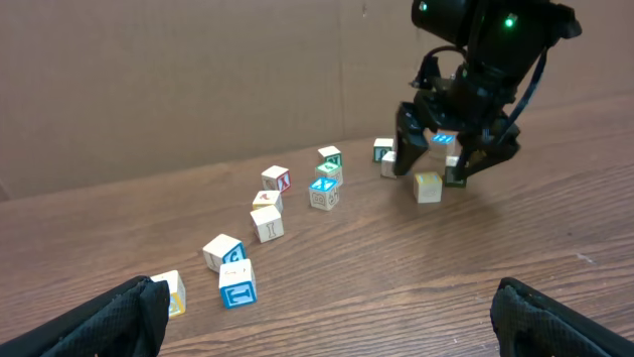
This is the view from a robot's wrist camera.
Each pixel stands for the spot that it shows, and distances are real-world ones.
* **distance the spot at pixel (361, 251) to the spot at pixel (421, 277):** 0.069 m.
* **the spot at pixel (96, 132) distance from lens:** 0.575 m.
* **estimated depth of the spot at pixel (421, 277):** 0.320 m.
* **camera-to-spot at pixel (361, 251) distance:** 0.361 m.
* **estimated depth of the spot at pixel (184, 341):** 0.285 m.
* **the spot at pixel (583, 84) depth:** 0.691 m.
* **the spot at pixel (68, 77) depth (from camera):** 0.531 m.
